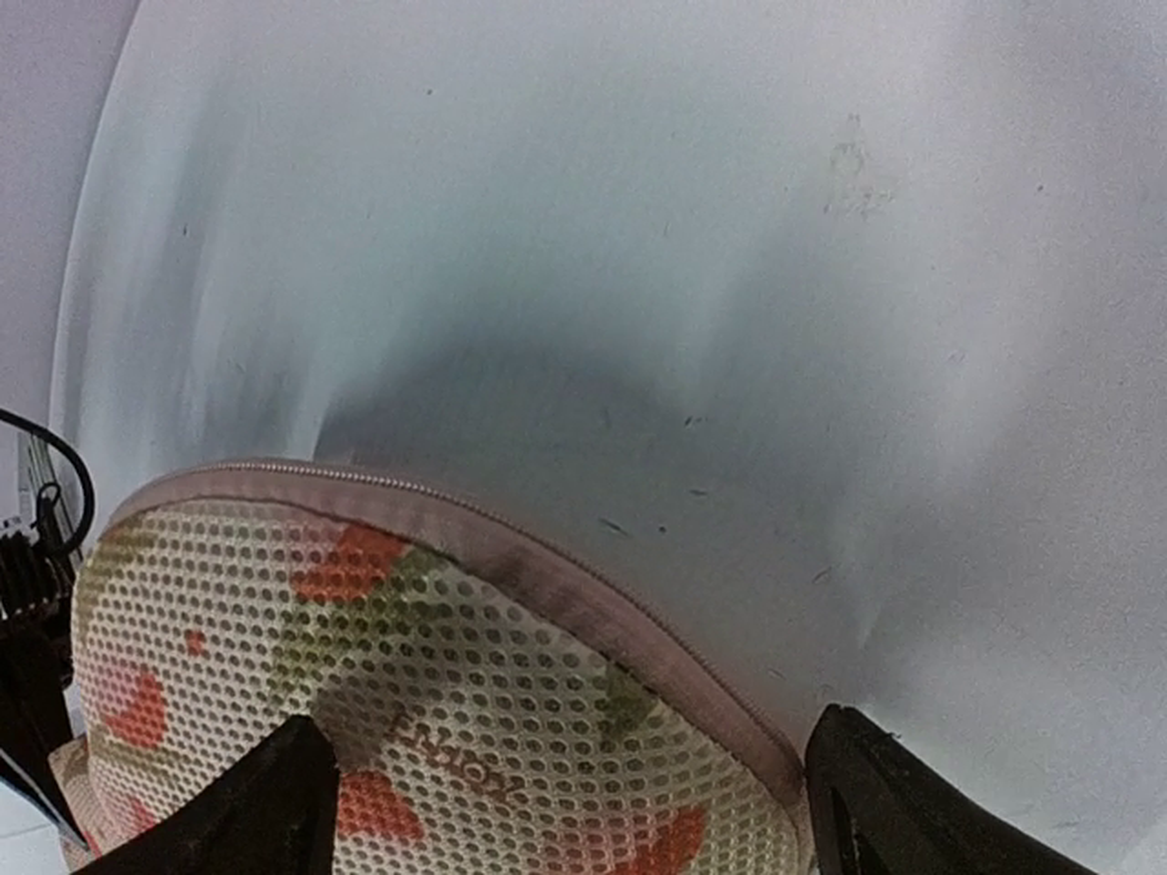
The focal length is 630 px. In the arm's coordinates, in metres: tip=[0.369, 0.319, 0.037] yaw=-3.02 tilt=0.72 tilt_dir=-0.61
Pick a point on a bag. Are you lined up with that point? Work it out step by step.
Bag: at (520, 724)
Where the gripper would land if lowered vertically: (574, 751)
Offset right in the picture ≈ -0.005 m
Offset up in the picture ≈ 0.007 m
Picture right, in the arm's axes = (cos(yaw), sin(yaw)) = (cos(-3.02), sin(-3.02)) = (-0.993, -0.121)
Picture up, in the arm's axes = (-sin(yaw), cos(yaw)) = (0.121, -0.993)
Move = offset right · picture right + offset up · picture up = -0.005 · (-0.993, -0.121) + 0.007 · (0.121, -0.993) = (0.006, -0.006) m
New position = tip + move = (0.369, 0.319) + (0.006, -0.006) = (0.375, 0.313) m
Distance to move = √(0.006² + (-0.006)²) = 0.008 m
Lined up (within 0.02 m)? 0.008 < 0.02, so yes
